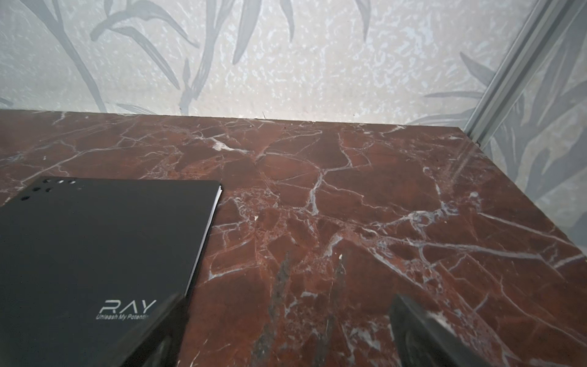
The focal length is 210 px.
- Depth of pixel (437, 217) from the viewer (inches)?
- Approx. 9.6 in.
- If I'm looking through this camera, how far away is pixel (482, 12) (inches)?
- Approx. 12.3 in.
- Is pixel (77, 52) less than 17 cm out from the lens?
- No.
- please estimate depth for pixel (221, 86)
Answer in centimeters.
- Approx. 42.6 cm.
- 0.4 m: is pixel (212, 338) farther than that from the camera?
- No.
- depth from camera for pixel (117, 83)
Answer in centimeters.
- Approx. 44.7 cm.
